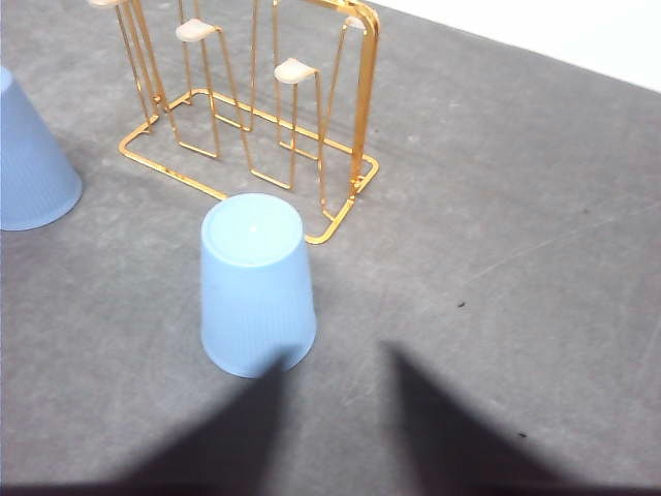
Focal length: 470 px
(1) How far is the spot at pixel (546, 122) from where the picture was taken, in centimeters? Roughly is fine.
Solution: 55
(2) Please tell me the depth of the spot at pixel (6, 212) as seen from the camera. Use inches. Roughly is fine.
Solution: 15
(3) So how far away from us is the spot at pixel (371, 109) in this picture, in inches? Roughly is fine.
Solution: 21
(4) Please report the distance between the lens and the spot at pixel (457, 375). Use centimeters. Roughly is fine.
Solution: 33
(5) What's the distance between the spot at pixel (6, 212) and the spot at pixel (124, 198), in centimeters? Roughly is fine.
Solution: 9
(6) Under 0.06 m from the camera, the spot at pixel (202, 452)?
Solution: No
